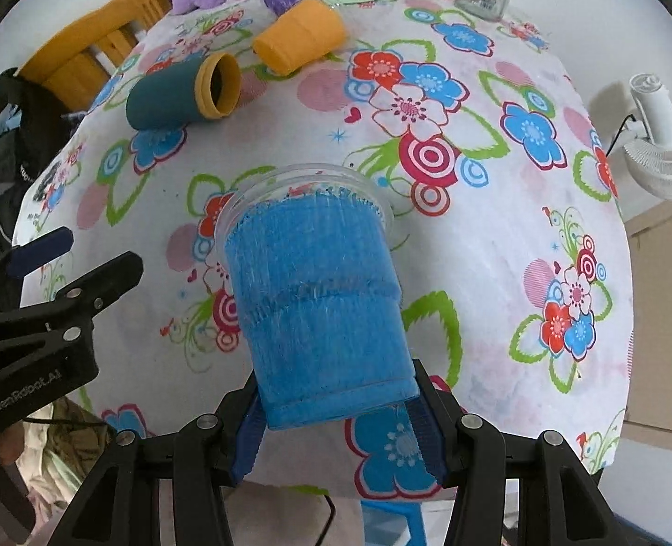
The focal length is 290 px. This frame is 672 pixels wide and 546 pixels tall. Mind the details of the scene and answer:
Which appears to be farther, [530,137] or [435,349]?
[530,137]

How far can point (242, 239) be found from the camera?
0.093 meters

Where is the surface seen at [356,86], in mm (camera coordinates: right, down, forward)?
(19, -175, 229)

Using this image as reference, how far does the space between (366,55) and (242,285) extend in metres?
0.287

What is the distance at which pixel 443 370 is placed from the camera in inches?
6.81

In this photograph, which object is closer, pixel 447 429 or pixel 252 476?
pixel 447 429

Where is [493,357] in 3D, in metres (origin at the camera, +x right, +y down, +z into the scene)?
(0.109, 0.057, 0.172)

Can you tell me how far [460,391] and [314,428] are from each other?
3.97 inches

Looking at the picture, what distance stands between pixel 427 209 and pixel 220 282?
6.20 inches

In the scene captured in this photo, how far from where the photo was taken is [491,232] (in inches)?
7.55

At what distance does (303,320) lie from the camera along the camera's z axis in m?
0.080

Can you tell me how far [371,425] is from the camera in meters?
0.167

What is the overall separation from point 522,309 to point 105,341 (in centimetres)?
34.1

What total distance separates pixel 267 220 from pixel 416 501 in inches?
8.05

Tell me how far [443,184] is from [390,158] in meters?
0.045

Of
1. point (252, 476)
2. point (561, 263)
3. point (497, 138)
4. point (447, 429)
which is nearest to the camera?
point (447, 429)

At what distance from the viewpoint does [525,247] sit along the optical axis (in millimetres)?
188

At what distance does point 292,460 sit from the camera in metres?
0.164

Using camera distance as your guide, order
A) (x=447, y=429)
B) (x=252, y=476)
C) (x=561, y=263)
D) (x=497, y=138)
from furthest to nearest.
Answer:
(x=497, y=138)
(x=561, y=263)
(x=252, y=476)
(x=447, y=429)

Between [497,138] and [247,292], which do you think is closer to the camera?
[247,292]

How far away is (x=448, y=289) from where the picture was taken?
18.5 centimetres

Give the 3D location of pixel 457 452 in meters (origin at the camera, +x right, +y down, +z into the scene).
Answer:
(0.034, 0.049, 0.063)

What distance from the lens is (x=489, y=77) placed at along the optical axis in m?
0.232
